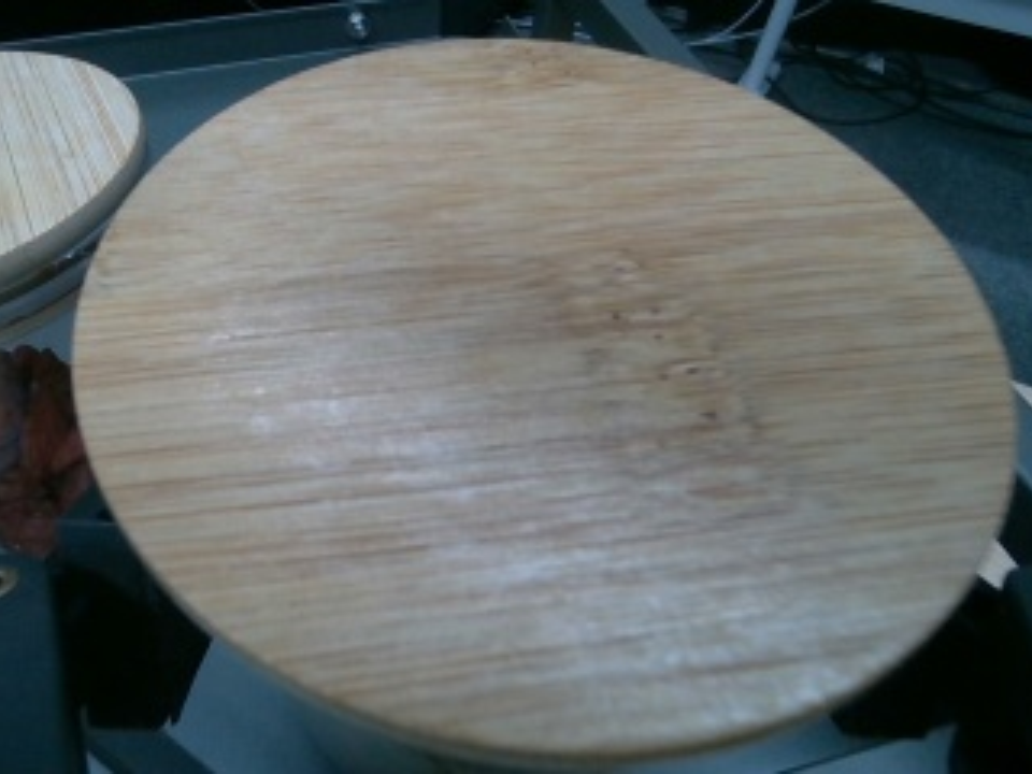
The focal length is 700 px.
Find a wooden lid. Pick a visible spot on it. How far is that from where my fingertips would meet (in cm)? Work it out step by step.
Where the fingertips would meet: at (473, 427), depth ≈ 11.2 cm
Wooden lid: at (546, 398), depth ≈ 6.6 cm
Forward = object depth - fingertip depth = 6.6 - 11.2 = -4.6 cm
Right of the fingertips ≈ 0.3 cm
Down from the fingertips ≈ -0.5 cm
Total distance = √(forward² + right² + down²) = √((-4.6)² + 0.3² + (-0.5)²) = 4.6 cm
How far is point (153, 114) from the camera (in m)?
0.28
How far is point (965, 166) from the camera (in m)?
1.45
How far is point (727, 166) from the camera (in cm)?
8.5
